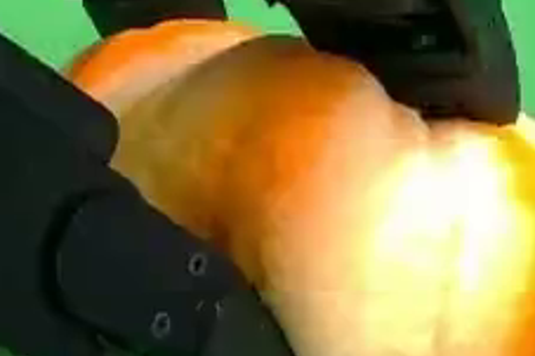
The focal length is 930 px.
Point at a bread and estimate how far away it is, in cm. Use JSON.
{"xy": [387, 232], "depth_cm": 12.3}
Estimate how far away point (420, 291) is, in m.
0.124
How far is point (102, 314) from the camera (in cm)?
9.6
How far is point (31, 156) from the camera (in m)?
0.091
